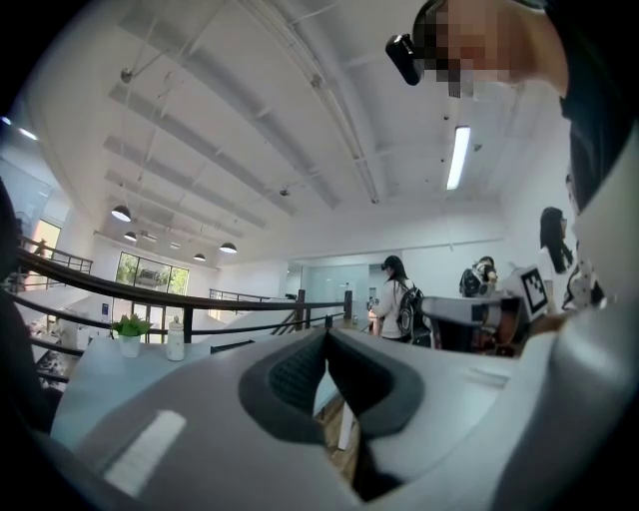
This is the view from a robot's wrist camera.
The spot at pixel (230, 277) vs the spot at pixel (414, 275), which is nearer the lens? The spot at pixel (414, 275) is the nearer one.
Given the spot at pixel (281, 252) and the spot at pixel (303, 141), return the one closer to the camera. The nearer one is the spot at pixel (303, 141).
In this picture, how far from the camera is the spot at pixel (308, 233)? It's 4.50 metres away.
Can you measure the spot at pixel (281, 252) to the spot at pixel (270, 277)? Somewhere around 0.96 metres.
